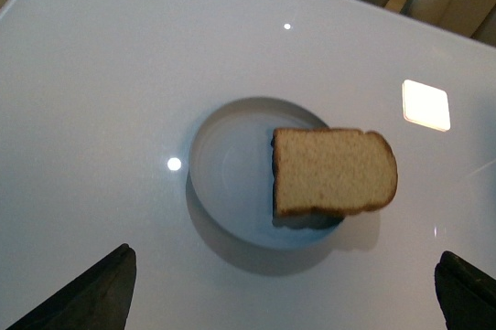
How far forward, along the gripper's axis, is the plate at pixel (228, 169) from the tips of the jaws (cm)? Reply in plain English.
The gripper's remaining advance to be level with the plate is 29.0 cm.
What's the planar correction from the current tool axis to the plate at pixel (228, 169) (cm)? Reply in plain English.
The in-plane displacement from the gripper axis to the plate at pixel (228, 169) amounts to 3.3 cm left and 12.4 cm down.
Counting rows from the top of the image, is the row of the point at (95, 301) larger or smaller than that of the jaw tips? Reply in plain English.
The row number is larger for the point at (95, 301).
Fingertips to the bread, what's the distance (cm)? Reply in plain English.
Measured at the fingertips, my distance to the bread is 32.0 cm.
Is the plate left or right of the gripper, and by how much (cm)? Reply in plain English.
The side-to-side move that centers the gripper on the plate is 3.3 cm left.
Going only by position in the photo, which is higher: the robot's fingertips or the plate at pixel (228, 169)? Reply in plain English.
The plate at pixel (228, 169) is higher in the photo.
